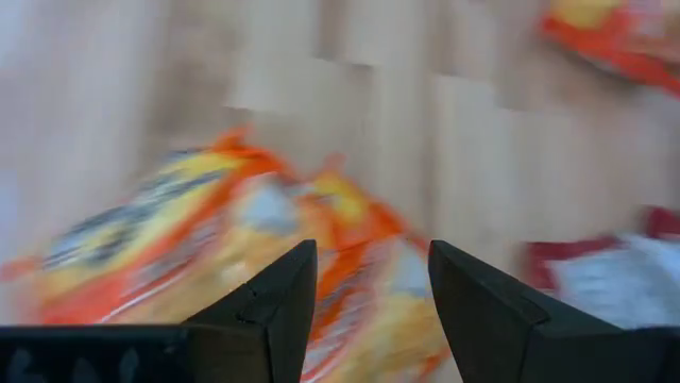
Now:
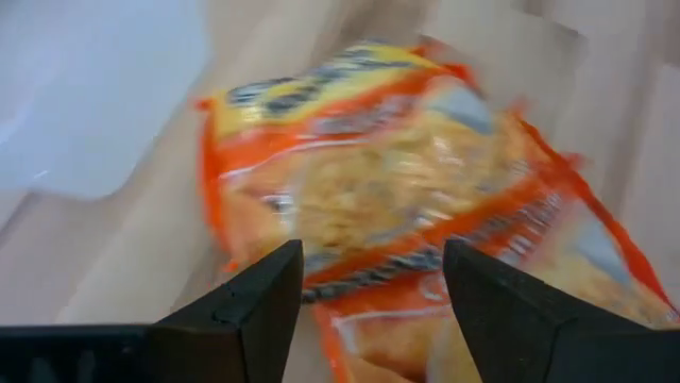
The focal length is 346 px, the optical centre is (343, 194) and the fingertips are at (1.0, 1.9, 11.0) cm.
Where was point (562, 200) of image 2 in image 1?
[379, 250]
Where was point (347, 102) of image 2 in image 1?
[162, 242]
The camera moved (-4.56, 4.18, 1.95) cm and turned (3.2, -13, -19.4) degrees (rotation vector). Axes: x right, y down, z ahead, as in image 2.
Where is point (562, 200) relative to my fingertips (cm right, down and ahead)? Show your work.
Match in image 1: (379, 250)
Lens distortion: small
Without the rotation = (379, 250) rotated by (-3.2, 13, 19.4) degrees = (435, 296)
Parallax in x = 435 - 562 = -127 px
Pixels from centre = 435 - 343 = 92 px
Depth = (focal length · move right - pixels from centre · move ahead) / parallax = (346 · (-4.56) - 92 · 1.95) / (-127) = (-1577.76 - 179.4) / (-127) = -1757.16 / (-127) = 13.8 cm
Right of the camera = (x - centre x) · depth / focal length = (562 - 343) · 13.8 / 346 = 8.7 cm
Down from the camera = (y - centre y) · depth / focal length = (200 - 194) · 13.8 / 346 = 0.2 cm
Offset = (right, down, depth) - fingertips = (8.7, 0.2, 13.8) - (1.0, 1.9, 11.0) = (7.7, -1.7, 2.8) cm
Is that point where the fingertips would close? no
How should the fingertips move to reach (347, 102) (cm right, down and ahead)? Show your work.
Match in image 1: (162, 242)
Lens distortion: small
Without the rotation = (162, 242) rotated by (-3.2, 13, 19.4) degrees = (243, 211)
Parallax in y = 211 - 102 = 109 px
Pixels from centre = 211 - 194 = 17 px
Depth = (focal length · move down - pixels from centre · move ahead) / parallax = (346 · 4.18 - 17 · 1.95) / 109 = (1446.28 - 33.15) / 109 = 1413.13 / 109 = 13.0 cm
Right of the camera = (x - centre x) · depth / focal length = (347 - 343) · 13.0 / 346 = 0.2 cm
Down from the camera = (y - centre y) · depth / focal length = (102 - 194) · 13.0 / 346 = -3.5 cm
Offset = (right, down, depth) - fingertips = (0.2, -3.5, 13.0) - (1.0, 1.9, 11.0) = (-0.8, -5.4, 2.0) cm
Is that point where the fingertips would close? no
